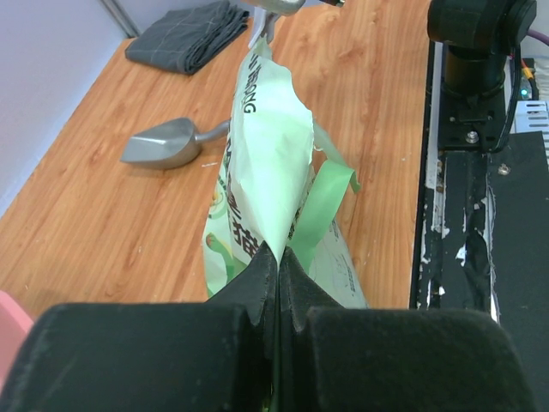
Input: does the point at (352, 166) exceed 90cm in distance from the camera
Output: no
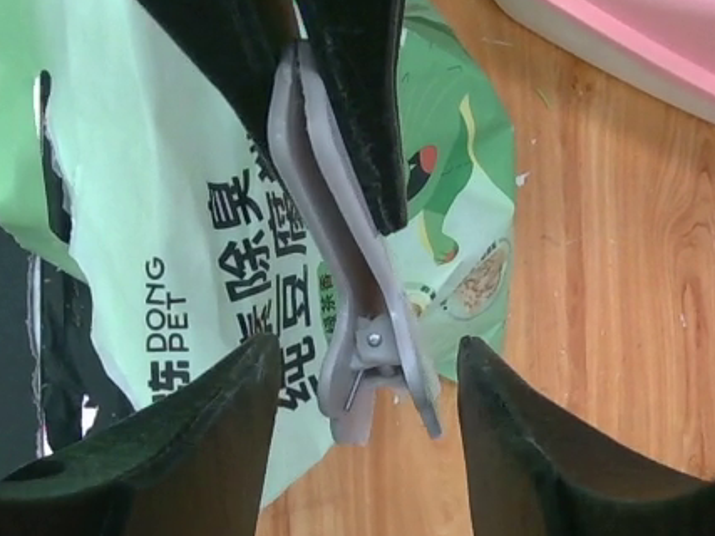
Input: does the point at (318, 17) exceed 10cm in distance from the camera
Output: no
